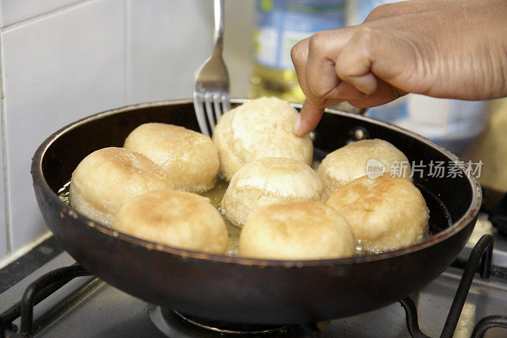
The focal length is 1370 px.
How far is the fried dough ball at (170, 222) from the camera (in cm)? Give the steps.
Opposite edges: (116, 213), (228, 236)
True size ≈ 6.2 cm
Size in the image = √((228 - 116)² + (236 - 213)²) = 114 px
Depth = focal length · true size / size in the image = 1370 · 6.2 / 114 = 74.5 cm
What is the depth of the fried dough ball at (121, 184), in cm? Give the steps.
Opposite edges: (72, 208), (152, 160)
True size ≈ 5.3 cm
Size in the image = √((152 - 72)² + (208 - 160)²) = 93 px
Depth = focal length · true size / size in the image = 1370 · 5.3 / 93 = 78.1 cm
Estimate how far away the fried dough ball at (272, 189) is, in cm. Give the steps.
Opposite edges: (219, 207), (318, 177)
True size ≈ 6.1 cm
Size in the image = √((318 - 219)² + (207 - 177)²) = 103 px
Depth = focal length · true size / size in the image = 1370 · 6.1 / 103 = 81.1 cm
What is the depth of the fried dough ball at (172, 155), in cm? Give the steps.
Opposite edges: (137, 127), (213, 187)
True size ≈ 5.9 cm
Size in the image = √((213 - 137)² + (187 - 127)²) = 97 px
Depth = focal length · true size / size in the image = 1370 · 5.9 / 97 = 83.3 cm
